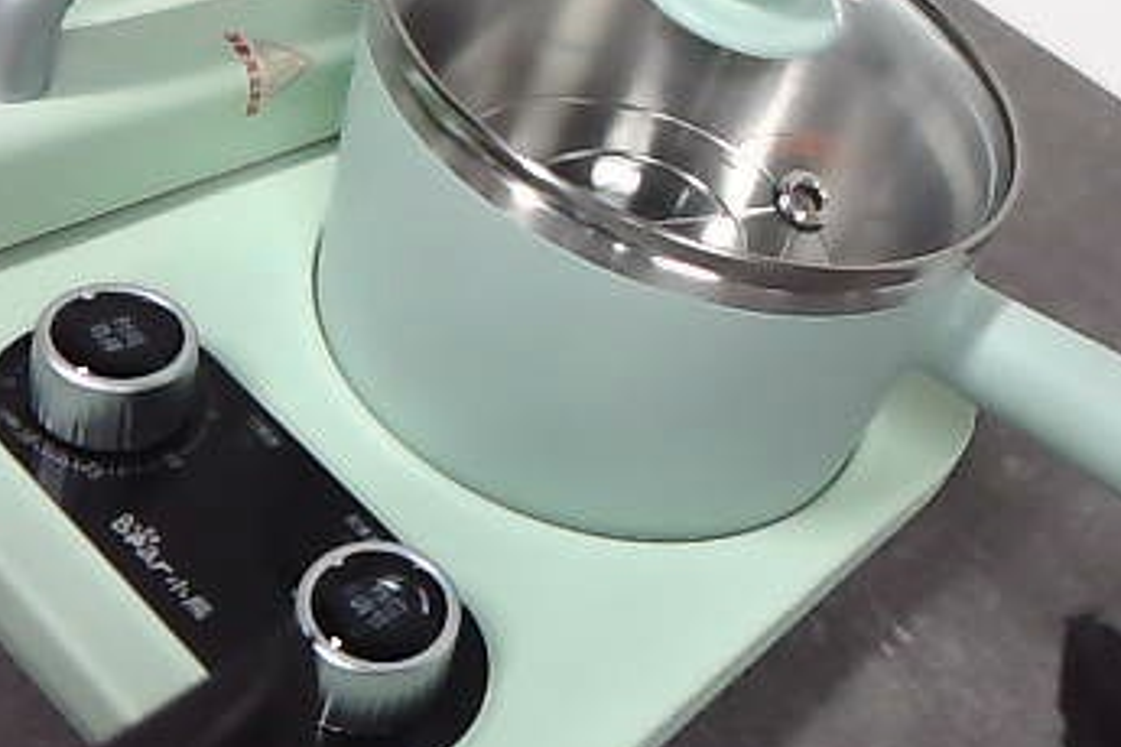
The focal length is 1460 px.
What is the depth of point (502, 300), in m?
0.307
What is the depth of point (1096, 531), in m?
0.492
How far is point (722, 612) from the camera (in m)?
0.342
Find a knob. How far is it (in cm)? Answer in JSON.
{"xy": [118, 349], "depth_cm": 31.3}
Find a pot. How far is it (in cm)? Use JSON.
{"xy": [573, 293], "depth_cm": 29.9}
